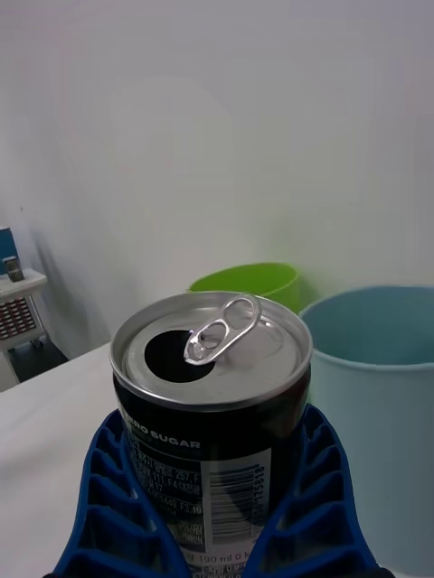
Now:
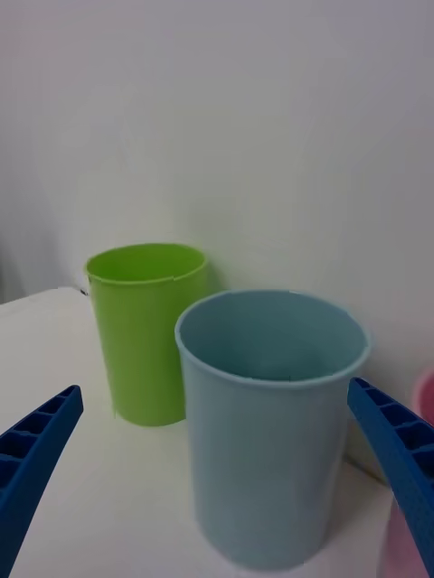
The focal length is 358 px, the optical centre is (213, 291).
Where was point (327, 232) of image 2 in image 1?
[424, 221]
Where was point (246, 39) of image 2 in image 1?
[311, 63]
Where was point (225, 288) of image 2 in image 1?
[320, 296]
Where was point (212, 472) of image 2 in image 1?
[356, 466]
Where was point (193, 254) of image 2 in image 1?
[283, 268]
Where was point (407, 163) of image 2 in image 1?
out of view
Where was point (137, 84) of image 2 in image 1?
[208, 126]
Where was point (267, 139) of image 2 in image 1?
[345, 147]
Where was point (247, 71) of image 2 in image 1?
[316, 91]
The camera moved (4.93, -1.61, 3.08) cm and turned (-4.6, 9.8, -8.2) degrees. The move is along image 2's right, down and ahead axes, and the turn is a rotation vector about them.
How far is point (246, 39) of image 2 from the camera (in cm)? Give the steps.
Match in image 1: (311, 63)
Lens distortion: too large to triangulate
Estimated depth ~ 37.5 cm
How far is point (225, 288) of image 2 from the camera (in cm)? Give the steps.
Match in image 1: (320, 296)
Lens distortion: small
Without the rotation = (320, 296) rotated by (4.6, -9.8, 8.2) degrees = (256, 278)
Shift in x = 256 - 225 = 31 px
Pixels from centre = 256 - 213 = 43 px
Depth = (focal length * move right - pixels from centre * move ahead) / shift = (358 * 4.93 - 43 * 3.08) / 31 = (1764.94 - 132.44) / 31 = 1632.5 / 31 = 52.7 cm
